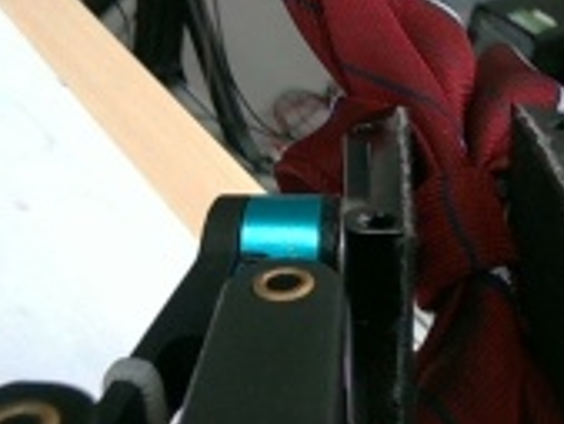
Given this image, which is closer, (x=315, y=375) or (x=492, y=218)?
(x=315, y=375)

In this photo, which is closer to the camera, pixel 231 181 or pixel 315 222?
pixel 315 222

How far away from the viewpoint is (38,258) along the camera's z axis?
38.0 centimetres

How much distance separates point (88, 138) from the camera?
45.4 centimetres

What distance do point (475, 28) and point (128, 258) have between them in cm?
124.7

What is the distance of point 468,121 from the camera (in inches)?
4.90

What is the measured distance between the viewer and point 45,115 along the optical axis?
1.520 feet

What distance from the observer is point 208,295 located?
0.080 metres

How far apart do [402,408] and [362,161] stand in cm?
3.1

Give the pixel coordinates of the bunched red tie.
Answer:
(415, 95)

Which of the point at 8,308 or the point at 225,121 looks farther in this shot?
the point at 225,121

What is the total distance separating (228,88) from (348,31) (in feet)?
4.412

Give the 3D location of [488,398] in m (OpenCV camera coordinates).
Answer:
(0.026, 0.023, 0.089)

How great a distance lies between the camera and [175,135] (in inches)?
19.28

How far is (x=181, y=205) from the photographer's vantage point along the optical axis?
1.425 feet

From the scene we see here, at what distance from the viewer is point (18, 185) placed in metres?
0.415

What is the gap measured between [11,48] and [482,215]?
1.549 feet

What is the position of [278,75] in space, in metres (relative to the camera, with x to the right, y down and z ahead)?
(-0.005, -0.345, 1.821)
